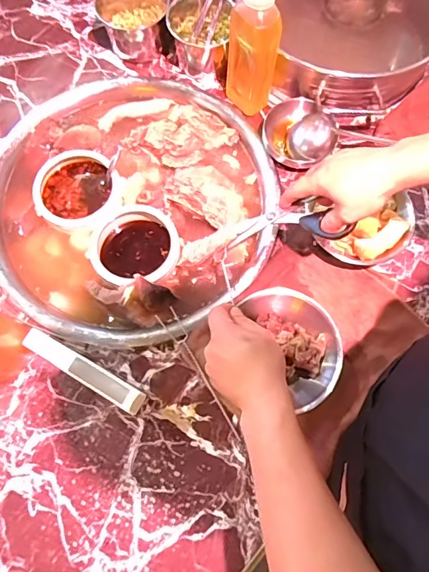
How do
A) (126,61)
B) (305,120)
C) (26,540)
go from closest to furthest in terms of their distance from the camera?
1. (26,540)
2. (305,120)
3. (126,61)

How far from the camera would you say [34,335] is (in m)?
0.536

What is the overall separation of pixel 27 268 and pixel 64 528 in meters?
0.339

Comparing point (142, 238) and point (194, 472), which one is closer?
point (194, 472)

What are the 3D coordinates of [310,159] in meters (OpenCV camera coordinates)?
(0.145, -0.190, 0.619)

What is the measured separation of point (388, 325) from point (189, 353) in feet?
0.910

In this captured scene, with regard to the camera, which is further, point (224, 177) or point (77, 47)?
point (77, 47)

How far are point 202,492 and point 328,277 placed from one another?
0.325 metres

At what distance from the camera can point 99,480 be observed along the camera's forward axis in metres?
0.542

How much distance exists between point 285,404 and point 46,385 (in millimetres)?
329

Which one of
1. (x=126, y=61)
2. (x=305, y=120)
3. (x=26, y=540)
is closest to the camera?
(x=26, y=540)

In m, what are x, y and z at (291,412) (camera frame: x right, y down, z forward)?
(0.073, 0.119, 0.407)

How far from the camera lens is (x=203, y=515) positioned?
0.532 m

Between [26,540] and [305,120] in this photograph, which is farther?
[305,120]

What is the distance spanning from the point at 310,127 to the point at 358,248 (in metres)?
0.200

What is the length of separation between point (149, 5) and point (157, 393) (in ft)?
2.133

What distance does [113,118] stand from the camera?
692 millimetres

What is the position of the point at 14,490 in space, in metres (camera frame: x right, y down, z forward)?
(-0.239, 0.245, 0.539)

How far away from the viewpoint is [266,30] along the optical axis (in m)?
0.532

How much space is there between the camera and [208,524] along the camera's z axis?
529 millimetres

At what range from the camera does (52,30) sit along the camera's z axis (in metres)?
0.745

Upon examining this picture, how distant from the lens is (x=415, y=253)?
0.619m

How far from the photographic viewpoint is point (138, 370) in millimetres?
576
